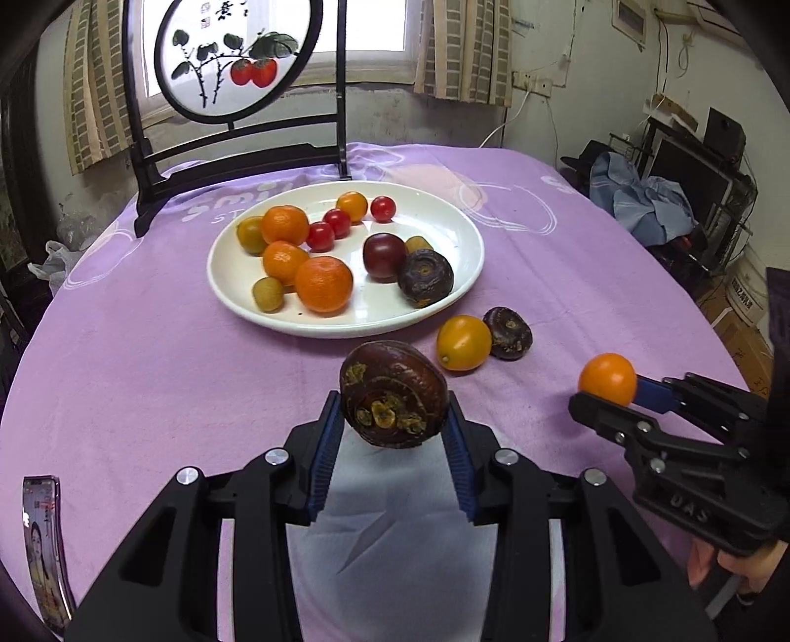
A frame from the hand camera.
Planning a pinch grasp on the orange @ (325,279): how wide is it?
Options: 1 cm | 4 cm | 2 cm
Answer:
4 cm
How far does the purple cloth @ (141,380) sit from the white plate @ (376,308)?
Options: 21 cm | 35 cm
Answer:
21 cm
